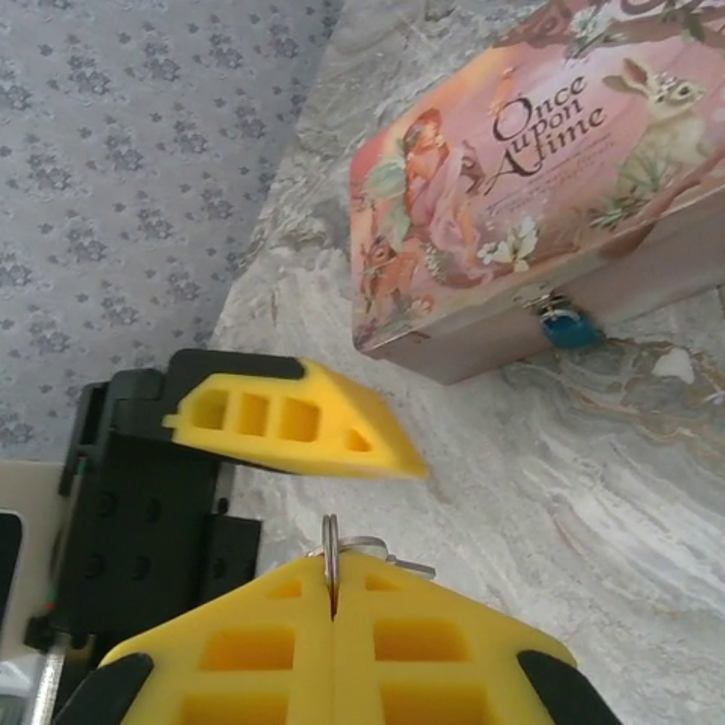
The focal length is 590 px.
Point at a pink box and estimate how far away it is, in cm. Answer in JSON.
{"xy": [521, 168], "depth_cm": 32.7}
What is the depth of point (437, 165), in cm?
37.9
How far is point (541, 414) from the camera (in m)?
0.367
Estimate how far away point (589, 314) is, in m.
0.334
